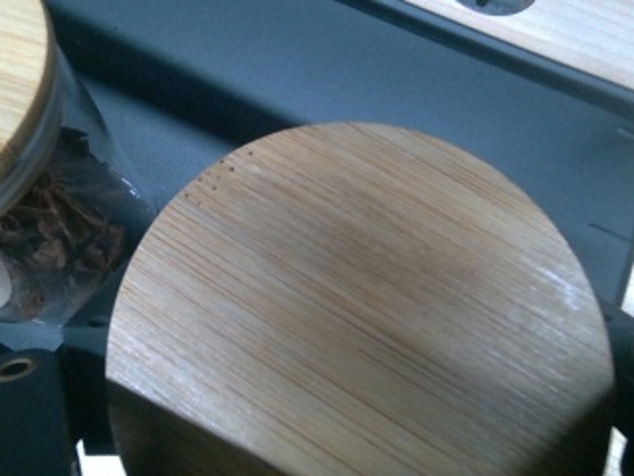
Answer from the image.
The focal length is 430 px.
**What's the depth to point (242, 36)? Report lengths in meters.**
0.182 m.

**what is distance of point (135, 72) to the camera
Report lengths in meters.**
0.173 m.

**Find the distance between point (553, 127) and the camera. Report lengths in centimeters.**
17.9 cm.

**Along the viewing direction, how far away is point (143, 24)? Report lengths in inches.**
7.1 in.

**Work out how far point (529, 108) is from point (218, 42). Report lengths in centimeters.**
13.2 cm.

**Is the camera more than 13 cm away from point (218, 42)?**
Yep.

